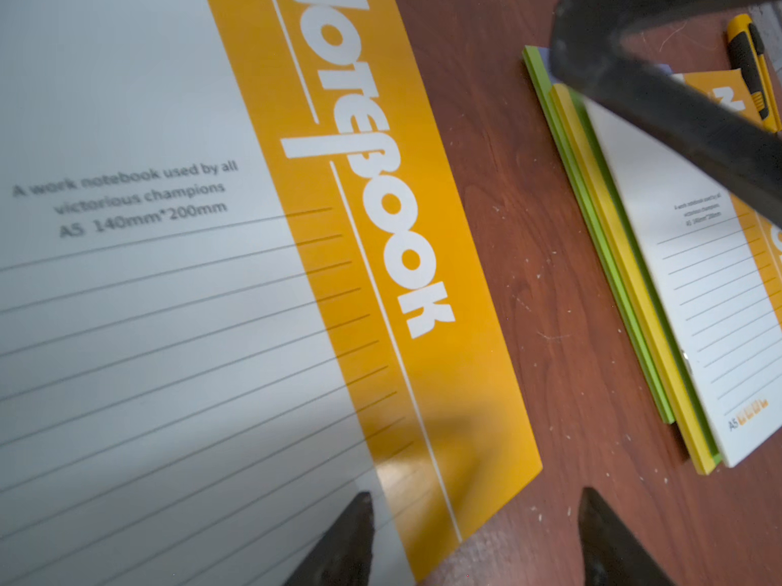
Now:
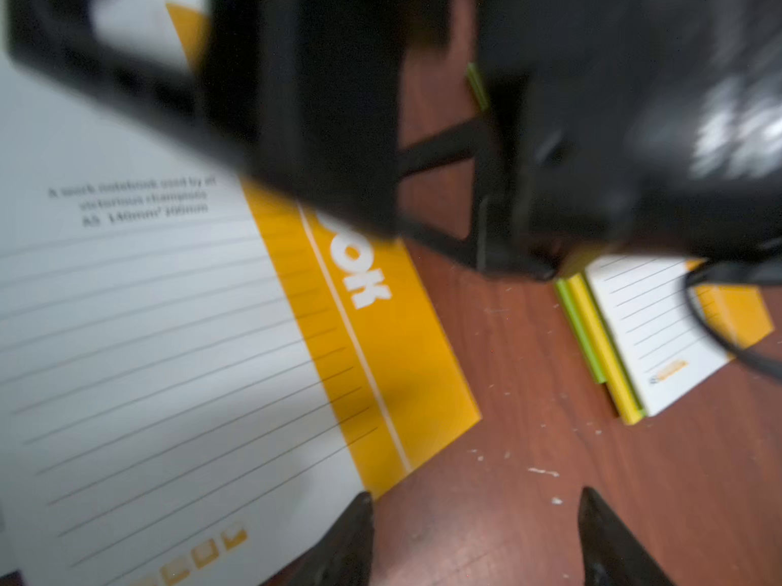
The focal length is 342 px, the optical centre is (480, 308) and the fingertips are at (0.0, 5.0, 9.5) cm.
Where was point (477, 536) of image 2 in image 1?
out of view
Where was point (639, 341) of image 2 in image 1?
[719, 376]
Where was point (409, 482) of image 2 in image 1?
[462, 552]
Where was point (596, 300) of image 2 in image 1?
[667, 323]
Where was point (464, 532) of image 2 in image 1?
out of view
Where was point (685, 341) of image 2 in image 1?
[767, 377]
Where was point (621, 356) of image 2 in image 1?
[695, 391]
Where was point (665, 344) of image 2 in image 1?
[746, 380]
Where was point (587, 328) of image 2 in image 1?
[654, 356]
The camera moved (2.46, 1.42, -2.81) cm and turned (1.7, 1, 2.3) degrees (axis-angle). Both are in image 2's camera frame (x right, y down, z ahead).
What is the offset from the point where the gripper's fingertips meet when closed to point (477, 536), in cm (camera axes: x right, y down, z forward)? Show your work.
In image 1: out of view, so can't triangulate
Depth: about 15.1 cm
Right of the camera: about -0.1 cm
Down from the camera: about 9.5 cm
Offset = (right, down, depth) - fingertips = (-0.1, 9.5, 15.1) - (0.0, 5.0, 9.5) = (-0.1, 4.5, 5.6) cm
Between the fingers? no
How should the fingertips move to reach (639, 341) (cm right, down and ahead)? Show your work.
In image 1: (719, 376)
Lens distortion: small
Corrected for the turn = (719, 376) rotated by (-1.7, -1, -2.3) degrees = (714, 376)
Disparity in x = 714 - 639 = 75 px
Pixels from centre = 714 - 480 = 234 px
Depth = (focal length * move right - pixels from centre * move ahead) / disparity = (342 * 2.46 - 234 * (-2.81)) / 75 = (841.32 - (-657.54)) / 75 = 1498.86 / 75 = 20.0 cm
Right of the camera = (x - centre x) * depth / focal length = (639 - 480) * 20.0 / 342 = 9.3 cm
Down from the camera = (y - centre y) * depth / focal length = (341 - 308) * 20.0 / 342 = 1.9 cm
Offset = (right, down, depth) - fingertips = (9.3, 1.9, 20.0) - (0.0, 5.0, 9.5) = (9.3, -3.1, 10.5) cm
Between the fingers? no
